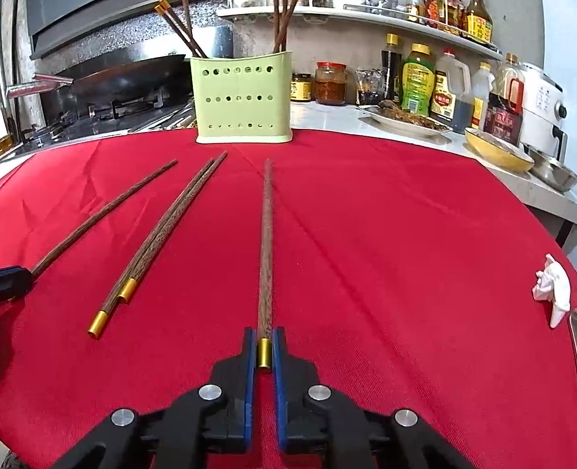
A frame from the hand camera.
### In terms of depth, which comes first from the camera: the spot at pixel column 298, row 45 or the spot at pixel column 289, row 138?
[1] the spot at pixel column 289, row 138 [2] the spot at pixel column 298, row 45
1

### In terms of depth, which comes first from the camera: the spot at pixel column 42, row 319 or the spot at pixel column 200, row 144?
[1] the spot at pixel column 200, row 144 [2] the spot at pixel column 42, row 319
2

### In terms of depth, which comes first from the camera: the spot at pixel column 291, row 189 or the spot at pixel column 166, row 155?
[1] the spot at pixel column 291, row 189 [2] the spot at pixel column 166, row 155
1

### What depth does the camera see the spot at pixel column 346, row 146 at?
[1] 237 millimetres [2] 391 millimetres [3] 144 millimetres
2

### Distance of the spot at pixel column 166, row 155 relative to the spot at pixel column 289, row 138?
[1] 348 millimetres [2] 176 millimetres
2

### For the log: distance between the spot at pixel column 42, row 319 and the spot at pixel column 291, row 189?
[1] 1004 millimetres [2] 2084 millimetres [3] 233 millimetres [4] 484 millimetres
3

